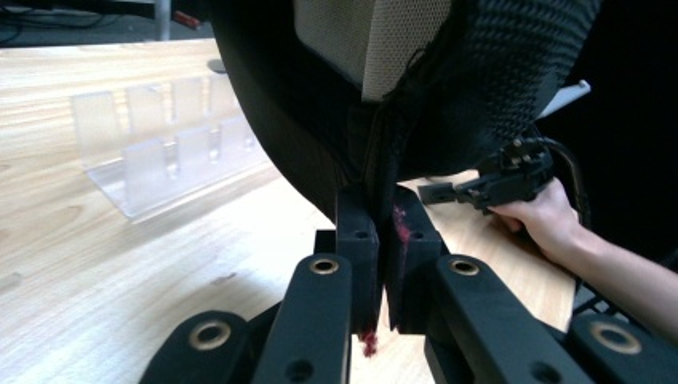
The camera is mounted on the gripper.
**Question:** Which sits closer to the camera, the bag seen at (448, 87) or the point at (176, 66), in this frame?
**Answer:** bag seen at (448, 87)

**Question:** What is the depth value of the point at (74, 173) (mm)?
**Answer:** 274

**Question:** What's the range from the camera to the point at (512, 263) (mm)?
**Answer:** 377

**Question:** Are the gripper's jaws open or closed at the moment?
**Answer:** Nearly closed, pinching dark fabric

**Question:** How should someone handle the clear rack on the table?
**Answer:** Gently, to avoid scratching or cracking it

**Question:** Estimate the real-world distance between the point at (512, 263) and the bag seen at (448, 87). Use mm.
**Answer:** 361

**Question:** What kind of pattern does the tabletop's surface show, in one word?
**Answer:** Woodgrain

